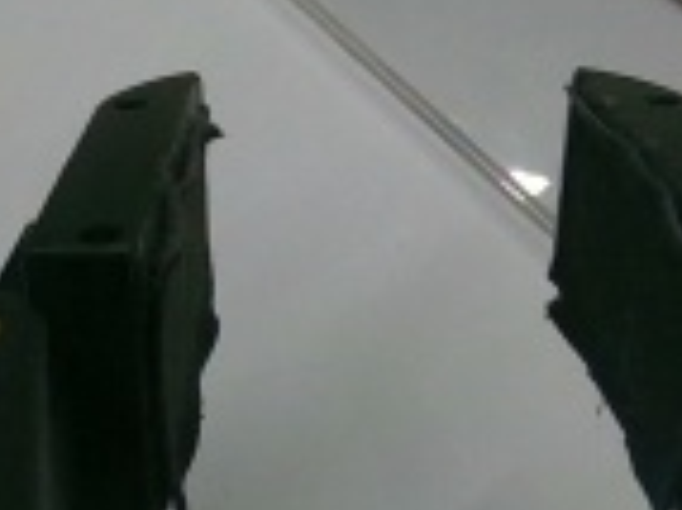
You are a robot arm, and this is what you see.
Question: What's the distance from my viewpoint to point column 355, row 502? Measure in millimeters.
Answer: Approx. 152 mm

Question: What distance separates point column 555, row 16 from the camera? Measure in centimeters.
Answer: Approx. 22.1 cm

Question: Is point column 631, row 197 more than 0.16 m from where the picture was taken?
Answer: No

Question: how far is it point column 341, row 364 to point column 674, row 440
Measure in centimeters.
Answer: Approx. 8.3 cm

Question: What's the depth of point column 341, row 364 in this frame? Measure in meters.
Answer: Approx. 0.165 m

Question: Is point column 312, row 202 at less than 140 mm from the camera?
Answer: No

